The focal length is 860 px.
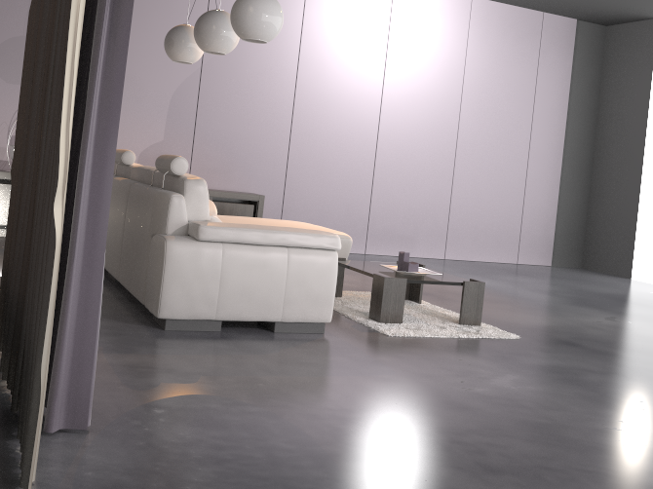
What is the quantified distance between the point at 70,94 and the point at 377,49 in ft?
24.0

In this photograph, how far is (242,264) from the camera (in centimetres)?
439

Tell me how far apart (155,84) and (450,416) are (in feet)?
19.2

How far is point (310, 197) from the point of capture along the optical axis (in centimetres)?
905

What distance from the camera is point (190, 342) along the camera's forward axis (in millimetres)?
4112

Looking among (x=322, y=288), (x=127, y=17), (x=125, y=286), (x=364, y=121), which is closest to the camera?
(x=127, y=17)

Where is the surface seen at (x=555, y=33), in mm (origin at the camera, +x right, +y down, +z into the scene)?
(2722, -2505, 10002)

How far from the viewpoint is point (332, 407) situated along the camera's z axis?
3245 mm

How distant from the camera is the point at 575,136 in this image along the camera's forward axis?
10.3 meters

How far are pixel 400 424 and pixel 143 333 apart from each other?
1.58m

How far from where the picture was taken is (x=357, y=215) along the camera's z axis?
30.4 feet

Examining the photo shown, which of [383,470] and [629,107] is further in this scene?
[629,107]

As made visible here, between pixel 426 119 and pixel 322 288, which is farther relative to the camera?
pixel 426 119

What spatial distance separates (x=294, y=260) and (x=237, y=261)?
308 mm

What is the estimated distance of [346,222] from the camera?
9.24 metres

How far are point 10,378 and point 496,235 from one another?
7.64m

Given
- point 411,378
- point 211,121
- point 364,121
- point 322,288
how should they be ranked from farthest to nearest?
point 364,121
point 211,121
point 322,288
point 411,378

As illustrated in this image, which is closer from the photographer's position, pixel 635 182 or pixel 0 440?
pixel 0 440

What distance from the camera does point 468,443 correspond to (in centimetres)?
297

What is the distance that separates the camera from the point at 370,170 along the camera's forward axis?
30.5ft

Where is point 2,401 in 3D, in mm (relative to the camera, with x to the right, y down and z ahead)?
(-1055, 508, 2926)

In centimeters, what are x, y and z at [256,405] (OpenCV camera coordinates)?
(-25, 57, 317)

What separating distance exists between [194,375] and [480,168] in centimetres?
686
